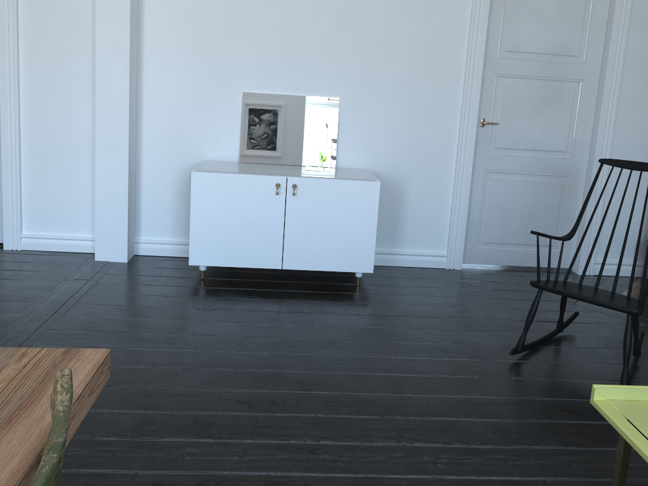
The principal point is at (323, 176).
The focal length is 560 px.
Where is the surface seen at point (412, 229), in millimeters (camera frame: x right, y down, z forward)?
(674, 401, 4225)

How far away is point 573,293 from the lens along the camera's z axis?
2.67m

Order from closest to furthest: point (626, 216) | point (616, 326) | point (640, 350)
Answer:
point (640, 350) < point (616, 326) < point (626, 216)

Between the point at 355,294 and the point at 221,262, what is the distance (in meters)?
0.89

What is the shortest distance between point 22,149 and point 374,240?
8.42 feet

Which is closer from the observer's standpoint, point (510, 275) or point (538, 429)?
point (538, 429)

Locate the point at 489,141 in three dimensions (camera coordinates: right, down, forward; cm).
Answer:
(125, -27, 421)

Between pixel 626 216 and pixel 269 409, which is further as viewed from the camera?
pixel 626 216

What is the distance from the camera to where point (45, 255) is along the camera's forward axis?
13.0ft

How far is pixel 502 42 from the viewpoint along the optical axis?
4.10 metres

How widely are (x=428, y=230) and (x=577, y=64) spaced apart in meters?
1.66

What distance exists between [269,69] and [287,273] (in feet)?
4.78

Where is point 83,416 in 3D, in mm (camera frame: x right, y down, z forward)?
(-443, 443, 1028)

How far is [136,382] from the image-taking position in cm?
239

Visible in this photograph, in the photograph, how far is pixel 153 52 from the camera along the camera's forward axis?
3.91 m

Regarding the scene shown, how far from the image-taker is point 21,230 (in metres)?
4.04

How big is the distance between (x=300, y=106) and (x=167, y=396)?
2.27 metres

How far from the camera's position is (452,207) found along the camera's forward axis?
4184 mm

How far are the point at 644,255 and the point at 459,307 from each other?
5.67 ft

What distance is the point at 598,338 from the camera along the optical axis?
3.16 metres

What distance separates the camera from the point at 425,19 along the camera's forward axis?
3.99m

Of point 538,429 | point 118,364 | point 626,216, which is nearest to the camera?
point 538,429

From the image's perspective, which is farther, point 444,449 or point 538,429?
point 538,429
